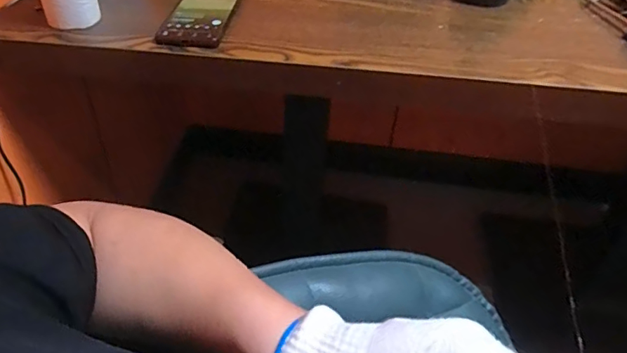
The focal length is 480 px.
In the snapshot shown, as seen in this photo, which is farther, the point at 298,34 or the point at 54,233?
the point at 298,34

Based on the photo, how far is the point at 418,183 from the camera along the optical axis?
1419 mm

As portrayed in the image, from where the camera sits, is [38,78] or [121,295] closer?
[121,295]

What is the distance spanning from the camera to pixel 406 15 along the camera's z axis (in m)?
0.577

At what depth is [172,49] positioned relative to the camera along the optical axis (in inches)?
19.99

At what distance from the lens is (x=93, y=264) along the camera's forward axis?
335 millimetres

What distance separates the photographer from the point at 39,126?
691mm

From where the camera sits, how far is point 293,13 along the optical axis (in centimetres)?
57.7

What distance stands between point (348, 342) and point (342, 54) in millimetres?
321

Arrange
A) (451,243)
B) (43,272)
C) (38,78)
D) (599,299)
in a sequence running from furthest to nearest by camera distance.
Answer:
1. (451,243)
2. (599,299)
3. (38,78)
4. (43,272)

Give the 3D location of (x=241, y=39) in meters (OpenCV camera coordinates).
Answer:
(-0.084, -0.158, 0.531)

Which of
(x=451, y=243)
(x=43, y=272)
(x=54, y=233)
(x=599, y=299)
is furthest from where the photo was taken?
(x=451, y=243)

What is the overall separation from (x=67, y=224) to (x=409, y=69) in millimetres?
346

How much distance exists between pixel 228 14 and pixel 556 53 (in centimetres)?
35.7

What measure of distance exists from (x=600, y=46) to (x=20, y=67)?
0.681 meters

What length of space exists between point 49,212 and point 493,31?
1.599ft

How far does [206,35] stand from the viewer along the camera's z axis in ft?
1.675

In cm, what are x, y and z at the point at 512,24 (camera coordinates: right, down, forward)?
(22.6, -17.8, 57.3)

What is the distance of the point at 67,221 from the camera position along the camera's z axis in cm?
35.0

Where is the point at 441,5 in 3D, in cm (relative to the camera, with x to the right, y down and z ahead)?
(15.5, -21.2, 60.0)

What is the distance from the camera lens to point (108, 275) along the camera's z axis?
0.327 meters

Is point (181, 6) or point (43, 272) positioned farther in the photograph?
point (181, 6)

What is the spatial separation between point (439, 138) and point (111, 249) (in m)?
1.062
